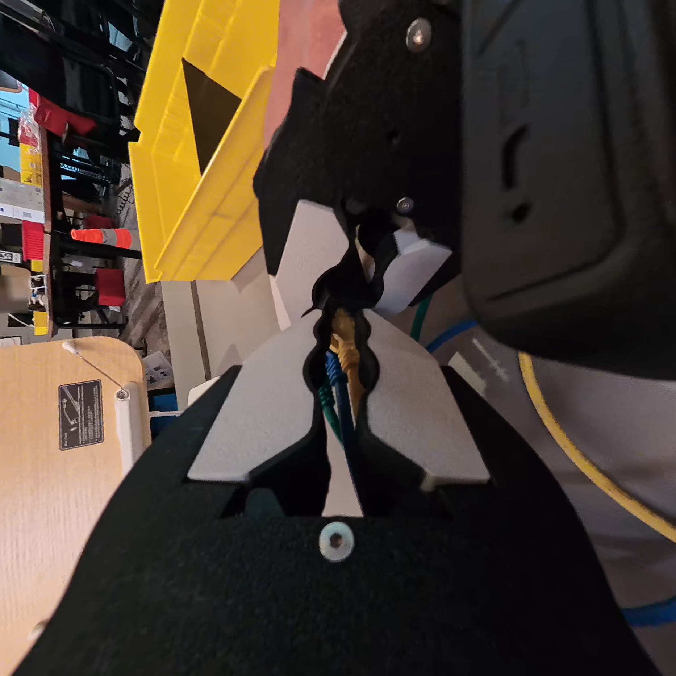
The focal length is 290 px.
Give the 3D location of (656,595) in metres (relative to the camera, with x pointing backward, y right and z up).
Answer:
(-0.134, 0.149, -0.120)

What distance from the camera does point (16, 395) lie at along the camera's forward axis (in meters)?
0.316

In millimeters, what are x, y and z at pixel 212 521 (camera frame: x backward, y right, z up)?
(-55, -24, -34)

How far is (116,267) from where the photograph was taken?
4.235m

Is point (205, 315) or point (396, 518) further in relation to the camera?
point (205, 315)

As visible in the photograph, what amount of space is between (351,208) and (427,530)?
0.330 ft

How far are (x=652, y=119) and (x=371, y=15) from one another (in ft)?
0.244

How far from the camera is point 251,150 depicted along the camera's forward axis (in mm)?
224

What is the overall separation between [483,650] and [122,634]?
49mm

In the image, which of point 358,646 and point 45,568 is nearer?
point 358,646

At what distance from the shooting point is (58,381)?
32.8cm

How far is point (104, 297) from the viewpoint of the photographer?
3696 mm

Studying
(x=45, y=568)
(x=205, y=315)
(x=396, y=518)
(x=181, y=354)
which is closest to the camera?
(x=396, y=518)

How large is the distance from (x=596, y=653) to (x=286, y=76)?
16.5 centimetres

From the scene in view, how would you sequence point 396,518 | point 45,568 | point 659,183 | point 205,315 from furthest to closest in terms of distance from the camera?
1. point 205,315
2. point 45,568
3. point 396,518
4. point 659,183

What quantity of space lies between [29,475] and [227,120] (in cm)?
43.4

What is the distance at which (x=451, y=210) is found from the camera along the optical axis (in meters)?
0.105

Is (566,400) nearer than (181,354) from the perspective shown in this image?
Yes

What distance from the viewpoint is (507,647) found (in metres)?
0.038

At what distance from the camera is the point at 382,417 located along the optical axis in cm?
7.6

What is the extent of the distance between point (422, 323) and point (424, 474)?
6.10 inches

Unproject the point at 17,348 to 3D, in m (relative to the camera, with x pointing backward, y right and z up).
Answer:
(-0.327, -0.351, -0.011)

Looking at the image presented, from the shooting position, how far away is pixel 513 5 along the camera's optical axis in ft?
0.120
